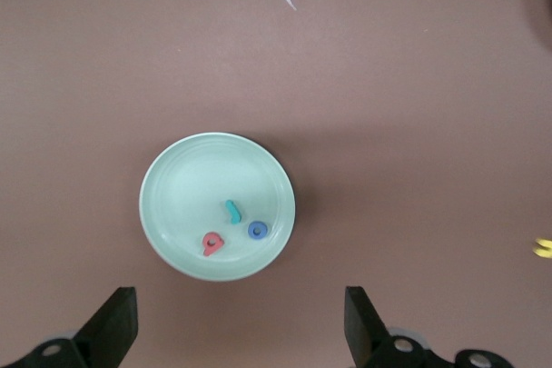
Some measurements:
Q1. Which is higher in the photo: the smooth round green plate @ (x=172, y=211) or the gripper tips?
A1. The smooth round green plate @ (x=172, y=211).

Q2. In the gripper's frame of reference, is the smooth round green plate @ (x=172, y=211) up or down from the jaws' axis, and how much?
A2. Down by 3.1 cm.

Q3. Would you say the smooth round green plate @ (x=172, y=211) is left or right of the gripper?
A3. Left.

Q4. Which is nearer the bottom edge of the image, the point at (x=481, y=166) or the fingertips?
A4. The fingertips.

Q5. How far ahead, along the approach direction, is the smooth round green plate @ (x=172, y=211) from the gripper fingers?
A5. 30.2 cm.

